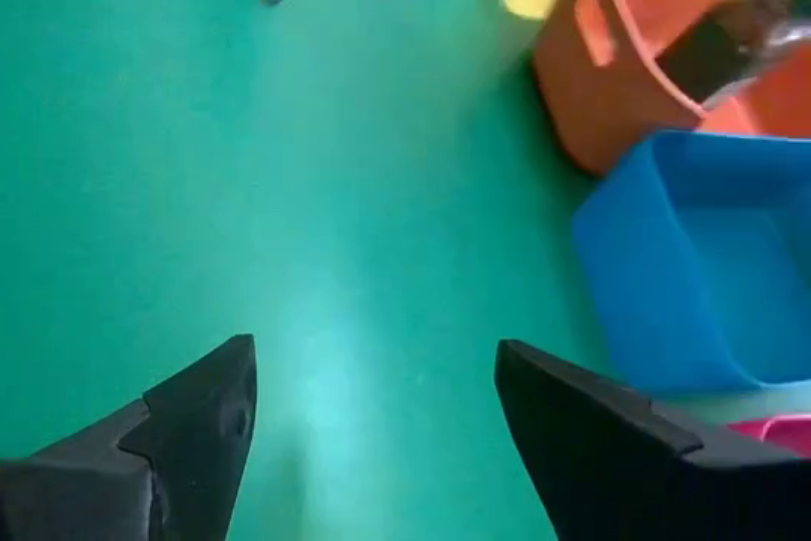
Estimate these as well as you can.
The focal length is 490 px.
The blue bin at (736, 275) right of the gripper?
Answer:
yes
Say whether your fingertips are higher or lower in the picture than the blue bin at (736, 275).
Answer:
In the picture, the fingertips appear lower than the blue bin at (736, 275).
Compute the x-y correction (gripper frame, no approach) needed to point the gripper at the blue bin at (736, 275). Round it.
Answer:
Move the gripper 24 cm to the right and 5 cm down.
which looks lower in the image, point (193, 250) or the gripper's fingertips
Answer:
In the image, the gripper's fingertips appear lower than point (193, 250).
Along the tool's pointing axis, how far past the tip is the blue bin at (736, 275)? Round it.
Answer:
19 cm or so.
